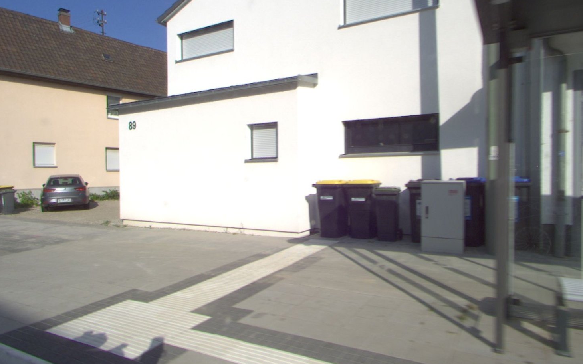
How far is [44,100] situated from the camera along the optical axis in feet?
62.1

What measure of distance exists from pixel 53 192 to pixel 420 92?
14166mm

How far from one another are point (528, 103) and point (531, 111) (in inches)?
5.0

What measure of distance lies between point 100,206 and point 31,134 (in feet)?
17.4

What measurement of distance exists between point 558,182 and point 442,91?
249 centimetres

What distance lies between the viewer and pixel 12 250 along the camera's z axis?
7.81 metres

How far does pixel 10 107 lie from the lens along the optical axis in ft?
58.5

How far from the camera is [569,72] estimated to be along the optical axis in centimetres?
536

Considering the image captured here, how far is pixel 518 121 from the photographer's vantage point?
135 inches

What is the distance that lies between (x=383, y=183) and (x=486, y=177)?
1801 mm

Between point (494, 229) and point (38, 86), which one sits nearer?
point (494, 229)

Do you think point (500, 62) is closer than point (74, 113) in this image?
Yes

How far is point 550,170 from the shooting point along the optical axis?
218 inches

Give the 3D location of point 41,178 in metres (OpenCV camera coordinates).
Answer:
(-12.12, -0.17, 18.86)

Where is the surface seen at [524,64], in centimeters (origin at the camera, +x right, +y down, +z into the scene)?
(203, -99, 344)

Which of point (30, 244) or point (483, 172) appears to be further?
point (30, 244)

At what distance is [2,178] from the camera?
57.9 feet

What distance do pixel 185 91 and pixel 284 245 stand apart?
17.9 ft

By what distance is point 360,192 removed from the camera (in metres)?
7.28

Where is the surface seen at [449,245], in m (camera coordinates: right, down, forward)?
(2.37, 0.91, 5.91)

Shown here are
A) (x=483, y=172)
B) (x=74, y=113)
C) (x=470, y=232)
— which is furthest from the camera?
(x=74, y=113)

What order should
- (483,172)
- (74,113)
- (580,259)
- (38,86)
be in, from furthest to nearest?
(74,113) → (38,86) → (483,172) → (580,259)

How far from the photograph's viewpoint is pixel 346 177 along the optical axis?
8.13 metres
